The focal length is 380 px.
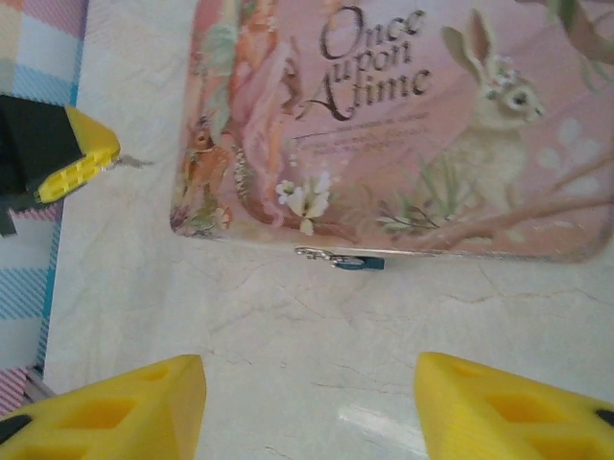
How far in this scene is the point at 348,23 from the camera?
0.613ft

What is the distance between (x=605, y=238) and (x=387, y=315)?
0.15m

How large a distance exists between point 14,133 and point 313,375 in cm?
25.0

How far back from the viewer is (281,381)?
300 millimetres

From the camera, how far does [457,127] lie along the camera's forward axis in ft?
0.49

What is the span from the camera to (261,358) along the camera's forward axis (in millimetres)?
316

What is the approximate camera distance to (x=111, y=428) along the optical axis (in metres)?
0.06

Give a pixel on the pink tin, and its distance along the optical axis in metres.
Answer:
(402, 126), 0.163 metres

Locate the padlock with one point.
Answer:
[366,262]

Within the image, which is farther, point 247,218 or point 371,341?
point 371,341

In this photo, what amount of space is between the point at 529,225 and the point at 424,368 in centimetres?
7.4

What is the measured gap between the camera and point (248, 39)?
232 mm

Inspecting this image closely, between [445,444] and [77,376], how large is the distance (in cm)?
60.1

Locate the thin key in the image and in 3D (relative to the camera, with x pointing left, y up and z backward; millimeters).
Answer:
[134,162], at (218, 90, -489)

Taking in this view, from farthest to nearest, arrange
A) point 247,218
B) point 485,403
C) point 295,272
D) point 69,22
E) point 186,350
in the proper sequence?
1. point 69,22
2. point 186,350
3. point 295,272
4. point 247,218
5. point 485,403

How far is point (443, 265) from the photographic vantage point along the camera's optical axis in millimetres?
230

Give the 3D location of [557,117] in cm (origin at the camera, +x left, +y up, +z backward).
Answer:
(-8.7, 3.9, -12.7)

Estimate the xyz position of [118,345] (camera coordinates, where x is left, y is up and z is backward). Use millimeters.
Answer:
(231, -143, -470)

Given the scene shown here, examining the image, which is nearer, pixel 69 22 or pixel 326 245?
pixel 326 245

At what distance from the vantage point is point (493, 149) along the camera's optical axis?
0.456 ft
